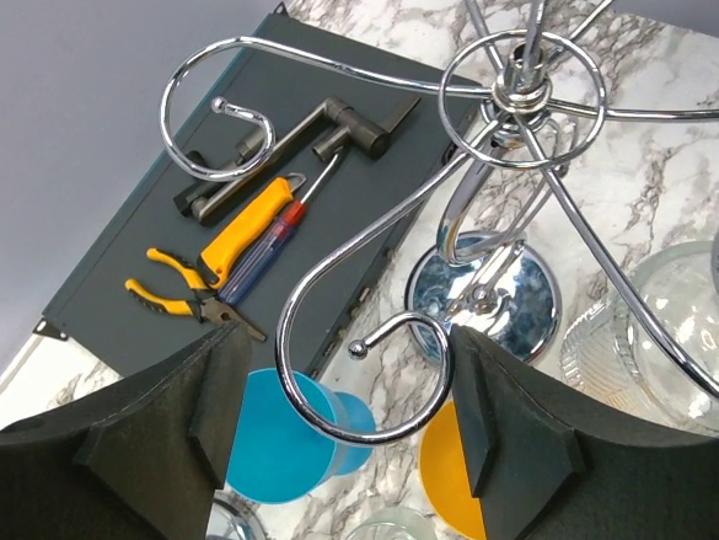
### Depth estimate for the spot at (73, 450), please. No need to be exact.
6cm

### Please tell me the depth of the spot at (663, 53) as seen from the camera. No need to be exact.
52cm

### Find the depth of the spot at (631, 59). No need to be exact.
53cm

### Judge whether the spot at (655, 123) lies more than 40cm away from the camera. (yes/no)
Yes

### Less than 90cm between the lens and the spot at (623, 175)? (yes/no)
Yes

